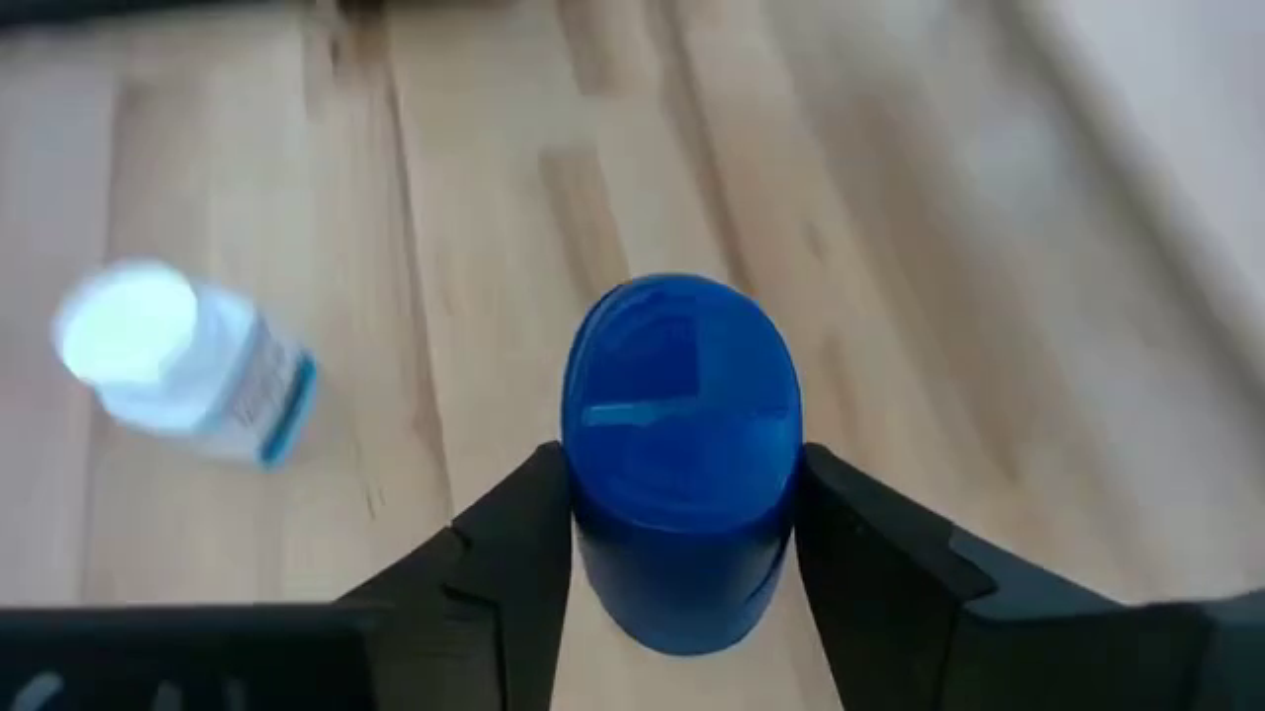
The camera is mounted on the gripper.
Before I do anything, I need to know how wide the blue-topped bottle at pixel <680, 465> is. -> 3.3 cm.
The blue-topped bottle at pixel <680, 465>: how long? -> 6.5 cm.
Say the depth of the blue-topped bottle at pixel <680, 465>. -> 8.9 cm.
